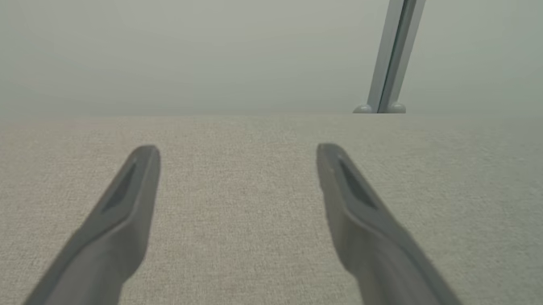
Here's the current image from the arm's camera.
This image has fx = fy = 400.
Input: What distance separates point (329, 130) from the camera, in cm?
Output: 45.4 centimeters
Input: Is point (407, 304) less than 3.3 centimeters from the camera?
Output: No
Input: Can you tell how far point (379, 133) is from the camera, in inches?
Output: 17.9 inches
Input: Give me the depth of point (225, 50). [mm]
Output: 718 millimeters
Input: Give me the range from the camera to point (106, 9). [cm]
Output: 64.0 centimeters
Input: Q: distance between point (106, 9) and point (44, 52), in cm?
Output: 13.9 centimeters
